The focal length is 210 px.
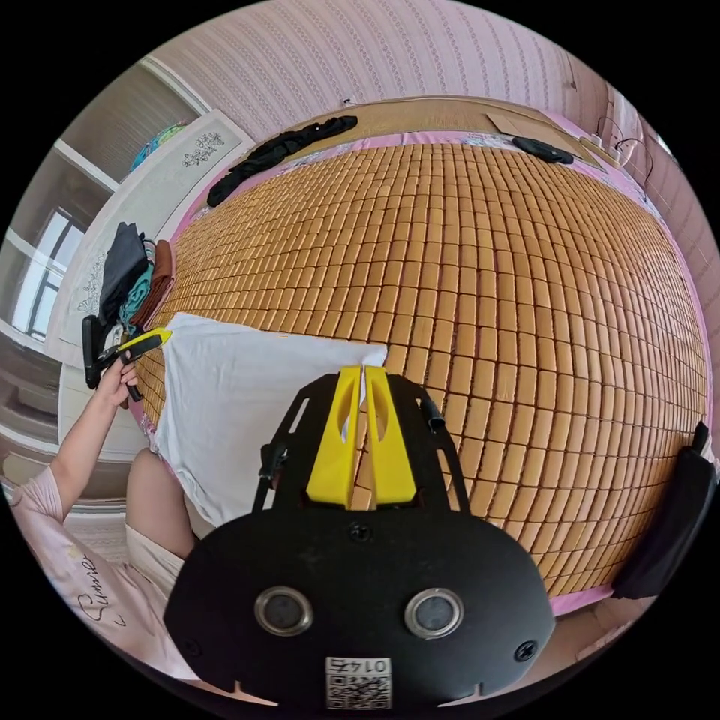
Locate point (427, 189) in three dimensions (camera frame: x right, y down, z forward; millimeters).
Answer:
(109, -275, 247)

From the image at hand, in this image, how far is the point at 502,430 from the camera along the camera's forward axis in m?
0.153

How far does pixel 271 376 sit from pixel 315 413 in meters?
0.184

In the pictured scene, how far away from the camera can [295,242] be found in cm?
30.6

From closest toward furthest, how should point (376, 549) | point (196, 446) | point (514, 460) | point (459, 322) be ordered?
point (376, 549) → point (514, 460) → point (459, 322) → point (196, 446)

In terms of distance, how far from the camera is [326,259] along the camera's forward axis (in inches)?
10.74

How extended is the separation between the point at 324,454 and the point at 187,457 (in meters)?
0.371

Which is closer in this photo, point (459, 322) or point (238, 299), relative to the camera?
point (459, 322)

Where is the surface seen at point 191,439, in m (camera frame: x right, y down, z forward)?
(-0.281, 0.124, 0.276)

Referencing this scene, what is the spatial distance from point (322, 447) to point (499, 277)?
0.239 m

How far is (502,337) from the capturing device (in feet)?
0.568

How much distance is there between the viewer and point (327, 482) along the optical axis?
2.40 inches

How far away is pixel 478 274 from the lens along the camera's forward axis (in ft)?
0.645

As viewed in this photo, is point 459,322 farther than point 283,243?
No

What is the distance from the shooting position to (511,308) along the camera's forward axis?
0.176 m

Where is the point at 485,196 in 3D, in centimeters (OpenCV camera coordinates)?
(19.0, -25.3, 21.5)

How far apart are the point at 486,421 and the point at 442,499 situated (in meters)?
0.136

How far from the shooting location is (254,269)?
32.7 centimetres

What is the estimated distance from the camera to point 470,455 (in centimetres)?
15.8

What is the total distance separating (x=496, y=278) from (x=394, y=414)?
0.207 meters

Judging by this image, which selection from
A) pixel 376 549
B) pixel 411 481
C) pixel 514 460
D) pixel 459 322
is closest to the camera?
pixel 376 549

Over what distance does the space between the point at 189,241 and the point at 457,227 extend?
2.950 feet
